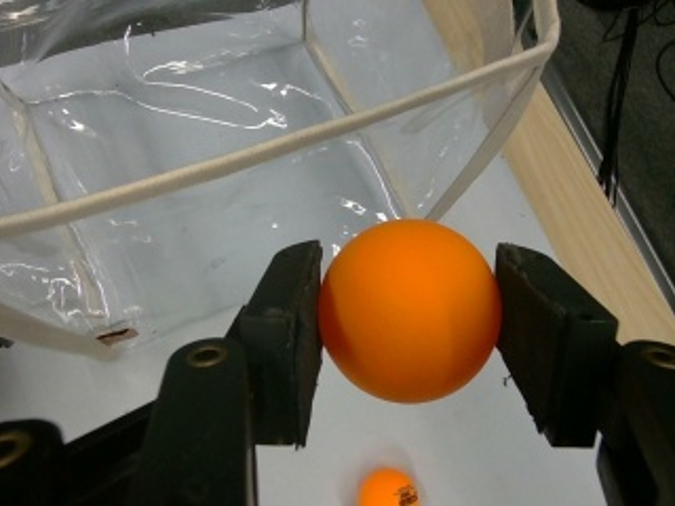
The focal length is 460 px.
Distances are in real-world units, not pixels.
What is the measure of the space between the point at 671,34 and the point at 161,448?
1803mm

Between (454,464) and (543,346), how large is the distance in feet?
0.961

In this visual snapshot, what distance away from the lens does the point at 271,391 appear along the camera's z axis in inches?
2.88

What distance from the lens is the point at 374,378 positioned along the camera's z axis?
8.5 centimetres

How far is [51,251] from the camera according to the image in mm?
333

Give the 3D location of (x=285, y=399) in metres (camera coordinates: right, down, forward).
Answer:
(-0.008, 0.023, 0.073)

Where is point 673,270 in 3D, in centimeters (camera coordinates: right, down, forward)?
(87.2, 4.7, 112.0)

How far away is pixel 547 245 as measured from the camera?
38.4cm

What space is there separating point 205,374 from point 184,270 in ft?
0.956

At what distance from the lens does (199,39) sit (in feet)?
1.278

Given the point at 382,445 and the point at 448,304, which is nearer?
the point at 448,304

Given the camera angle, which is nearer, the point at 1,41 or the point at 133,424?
the point at 133,424

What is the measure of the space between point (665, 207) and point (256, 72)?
1.231 m

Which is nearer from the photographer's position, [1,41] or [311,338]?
[311,338]

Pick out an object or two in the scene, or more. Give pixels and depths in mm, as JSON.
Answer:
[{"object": "orange ball", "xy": [408, 296], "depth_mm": 81}]

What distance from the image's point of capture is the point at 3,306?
178 millimetres

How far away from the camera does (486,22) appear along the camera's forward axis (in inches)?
9.58

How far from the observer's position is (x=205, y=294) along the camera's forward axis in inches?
13.32
